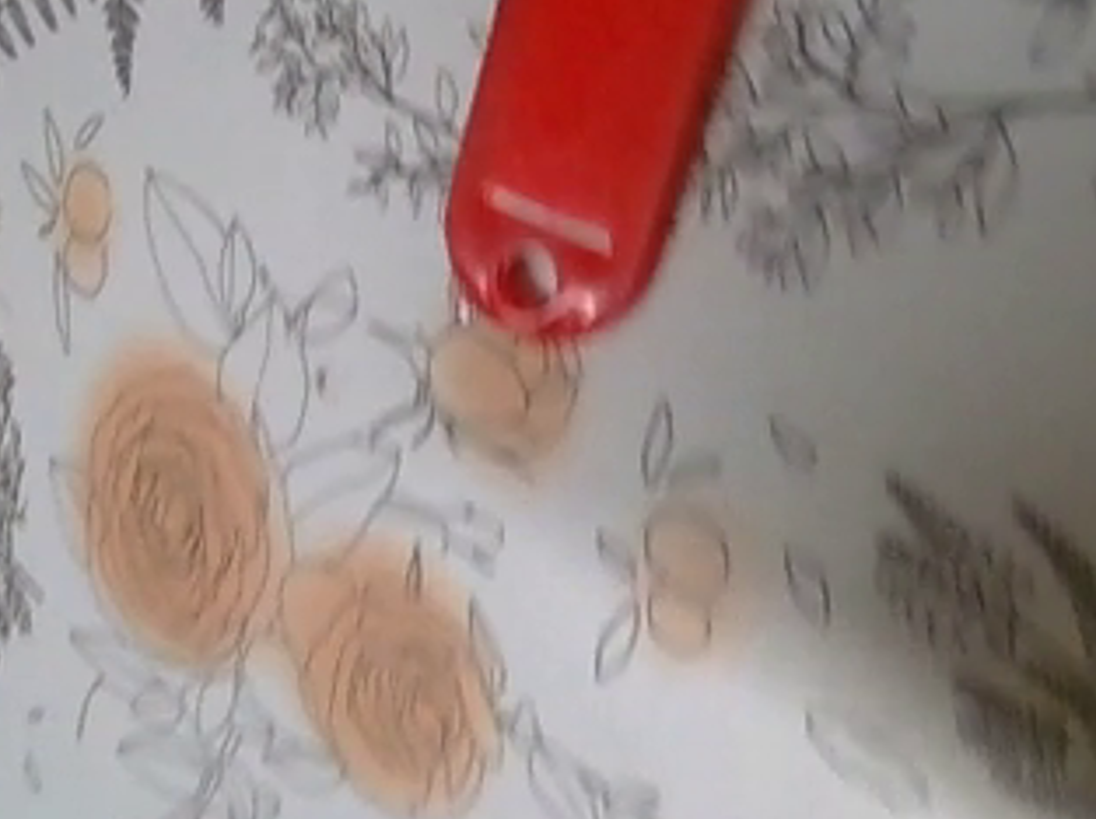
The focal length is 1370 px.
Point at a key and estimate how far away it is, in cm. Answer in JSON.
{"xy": [600, 71], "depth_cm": 11.9}
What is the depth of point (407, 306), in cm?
14.6
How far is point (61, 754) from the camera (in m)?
0.20
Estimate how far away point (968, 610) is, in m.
0.11
